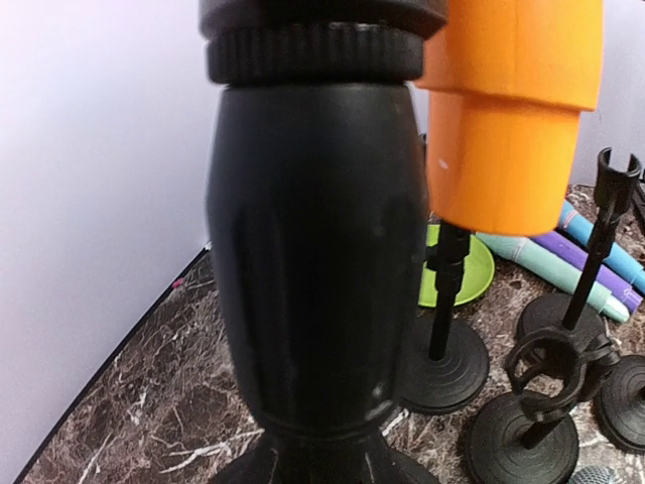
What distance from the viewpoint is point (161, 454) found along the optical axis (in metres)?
0.289

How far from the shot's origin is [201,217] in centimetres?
57.2

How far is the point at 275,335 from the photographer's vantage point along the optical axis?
0.149 feet

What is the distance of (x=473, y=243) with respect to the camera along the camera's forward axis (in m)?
0.435

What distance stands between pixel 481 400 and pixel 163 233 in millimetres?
480

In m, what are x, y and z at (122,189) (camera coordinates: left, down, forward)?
(0.263, -0.074, 0.421)

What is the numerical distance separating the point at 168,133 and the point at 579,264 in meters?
0.605

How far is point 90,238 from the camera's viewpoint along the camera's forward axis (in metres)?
0.384

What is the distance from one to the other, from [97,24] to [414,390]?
1.853 ft

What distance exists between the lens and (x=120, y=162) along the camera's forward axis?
41.1 centimetres

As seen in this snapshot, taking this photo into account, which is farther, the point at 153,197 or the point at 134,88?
the point at 153,197

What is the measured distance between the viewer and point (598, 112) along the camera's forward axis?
0.472m

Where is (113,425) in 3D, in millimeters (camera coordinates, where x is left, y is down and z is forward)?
(234, 212, 318)

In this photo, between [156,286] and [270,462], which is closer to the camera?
[270,462]

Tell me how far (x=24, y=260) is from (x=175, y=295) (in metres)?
0.228

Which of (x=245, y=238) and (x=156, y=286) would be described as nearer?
(x=245, y=238)

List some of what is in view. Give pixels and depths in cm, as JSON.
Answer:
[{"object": "stand", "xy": [312, 252], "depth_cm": 4.0}]

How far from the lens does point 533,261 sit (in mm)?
374
